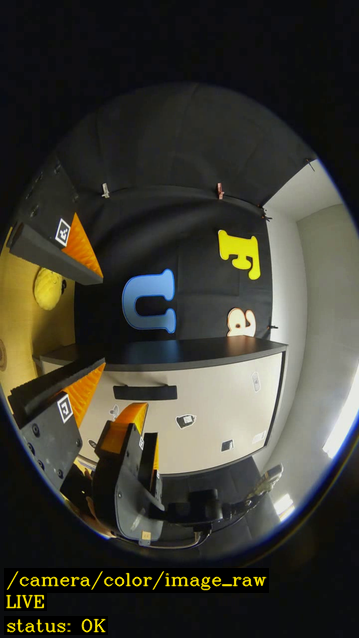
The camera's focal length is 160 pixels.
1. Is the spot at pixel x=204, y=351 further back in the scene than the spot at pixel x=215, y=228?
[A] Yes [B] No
[B] No
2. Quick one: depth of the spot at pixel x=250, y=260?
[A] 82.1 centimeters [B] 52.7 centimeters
[A] 82.1 centimeters
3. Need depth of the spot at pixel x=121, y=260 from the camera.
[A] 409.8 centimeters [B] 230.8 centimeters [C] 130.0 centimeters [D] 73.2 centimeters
[D] 73.2 centimeters
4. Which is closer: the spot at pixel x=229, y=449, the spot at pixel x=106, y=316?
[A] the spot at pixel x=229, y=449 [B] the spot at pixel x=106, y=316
[A] the spot at pixel x=229, y=449
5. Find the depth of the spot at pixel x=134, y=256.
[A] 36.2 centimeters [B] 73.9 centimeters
[B] 73.9 centimeters
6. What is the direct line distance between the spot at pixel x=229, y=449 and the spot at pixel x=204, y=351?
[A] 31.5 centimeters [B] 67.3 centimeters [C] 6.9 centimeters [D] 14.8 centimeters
[A] 31.5 centimeters
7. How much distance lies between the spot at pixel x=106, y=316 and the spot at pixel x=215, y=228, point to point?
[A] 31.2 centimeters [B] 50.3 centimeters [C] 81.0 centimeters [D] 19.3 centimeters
[C] 81.0 centimeters
